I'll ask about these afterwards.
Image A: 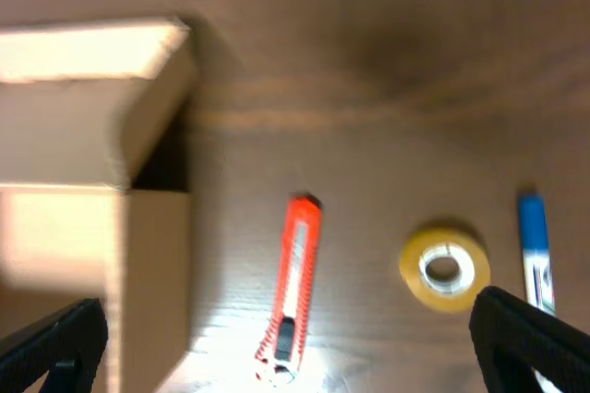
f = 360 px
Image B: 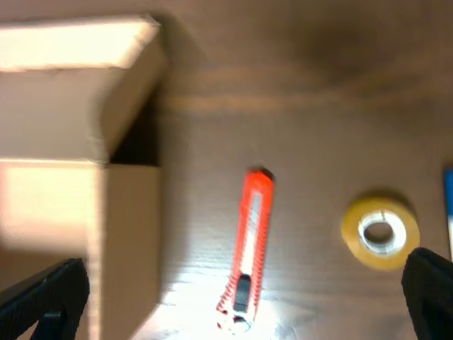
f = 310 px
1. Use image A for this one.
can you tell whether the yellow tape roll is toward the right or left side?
right
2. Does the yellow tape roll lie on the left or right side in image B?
right
